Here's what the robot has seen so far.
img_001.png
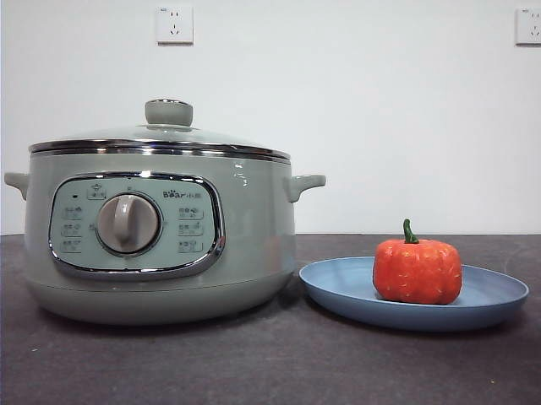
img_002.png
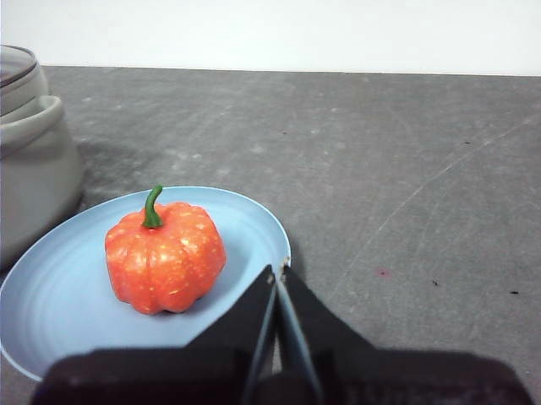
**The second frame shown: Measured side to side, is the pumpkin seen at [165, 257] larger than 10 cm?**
No

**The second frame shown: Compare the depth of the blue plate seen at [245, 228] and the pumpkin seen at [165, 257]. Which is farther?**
The blue plate

